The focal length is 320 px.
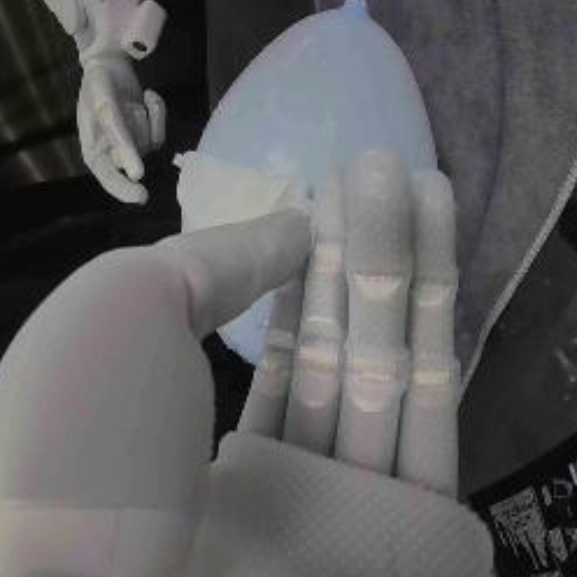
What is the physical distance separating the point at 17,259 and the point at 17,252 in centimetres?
4.0

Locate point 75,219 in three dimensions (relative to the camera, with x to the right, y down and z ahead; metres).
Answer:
(-0.867, -0.235, 1.083)

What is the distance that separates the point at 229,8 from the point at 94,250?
859 millimetres

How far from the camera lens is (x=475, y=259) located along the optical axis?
0.192 meters

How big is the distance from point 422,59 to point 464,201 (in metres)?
0.086

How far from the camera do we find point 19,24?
2.085 ft

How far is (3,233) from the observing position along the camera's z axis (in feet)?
3.038

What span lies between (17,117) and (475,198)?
1303mm

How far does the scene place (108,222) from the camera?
1103mm

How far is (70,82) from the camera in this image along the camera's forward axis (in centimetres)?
83.1

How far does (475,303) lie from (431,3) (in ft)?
0.543

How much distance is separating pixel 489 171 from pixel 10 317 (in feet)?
3.978

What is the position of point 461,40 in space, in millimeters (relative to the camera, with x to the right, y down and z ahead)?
(120, -126, 172)

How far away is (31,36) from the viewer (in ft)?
2.212

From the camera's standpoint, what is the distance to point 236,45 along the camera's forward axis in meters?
0.484

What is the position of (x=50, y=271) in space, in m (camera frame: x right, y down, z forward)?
(-0.851, -0.054, 0.913)

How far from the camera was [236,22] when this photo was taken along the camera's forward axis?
0.466 meters

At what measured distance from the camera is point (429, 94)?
207 mm
